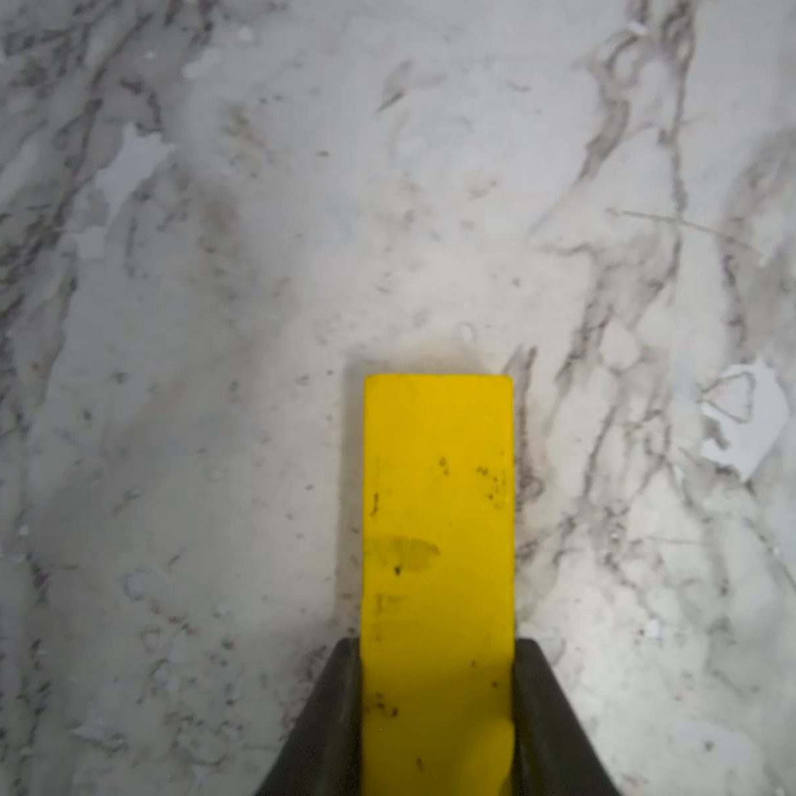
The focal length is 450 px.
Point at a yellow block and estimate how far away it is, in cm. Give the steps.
Location: (436, 642)
Edge pixels: (363, 585), (512, 585)
Size in the image = 512 − 363 = 149 px
Real size ≈ 2.7 cm
Distance from the camera = focal length × real size / size in the image = 450 × 2.7 / 149 = 8.2 cm
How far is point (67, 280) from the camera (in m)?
0.103
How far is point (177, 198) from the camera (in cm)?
10.4
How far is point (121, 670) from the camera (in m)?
0.098
